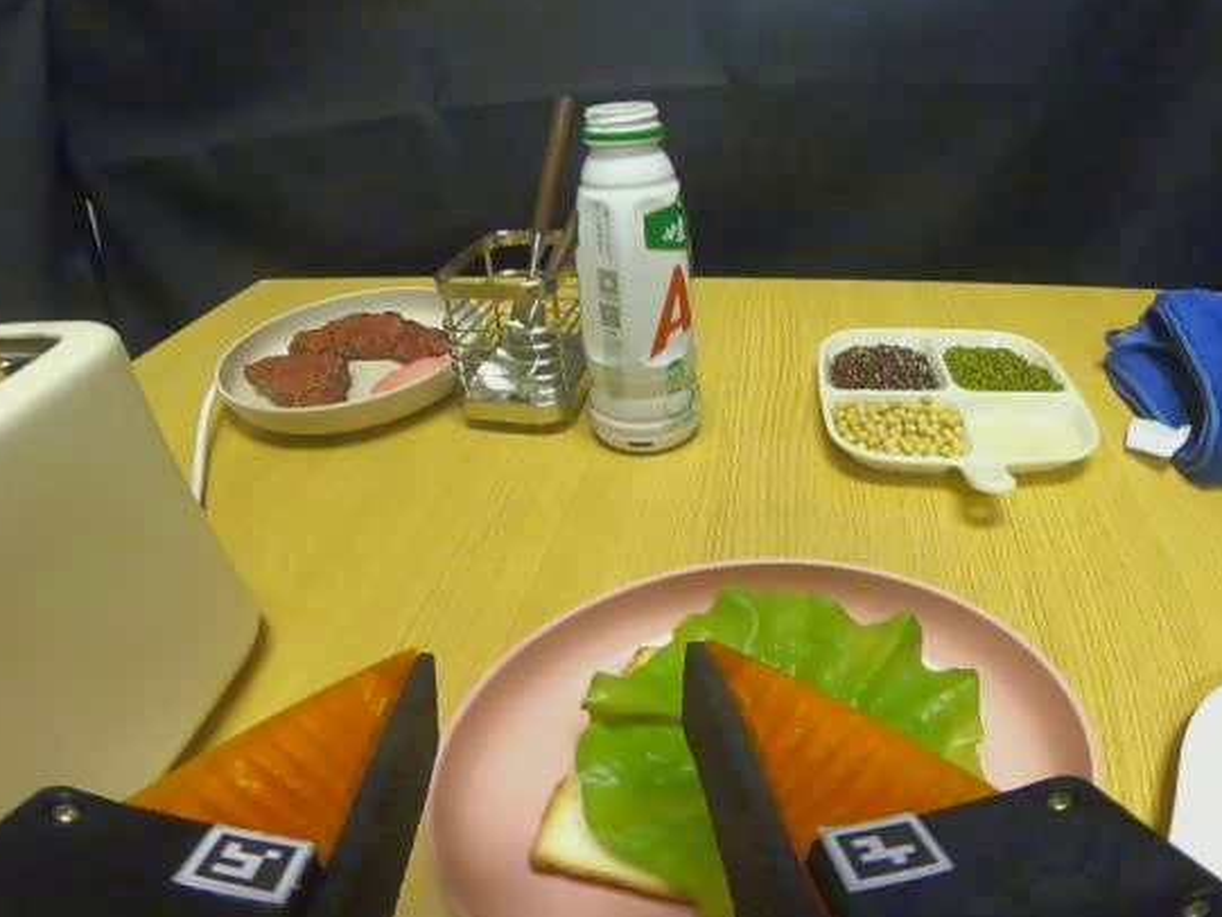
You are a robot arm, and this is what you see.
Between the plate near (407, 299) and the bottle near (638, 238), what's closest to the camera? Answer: bottle
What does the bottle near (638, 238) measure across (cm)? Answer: 6
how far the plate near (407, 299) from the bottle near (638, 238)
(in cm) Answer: 31
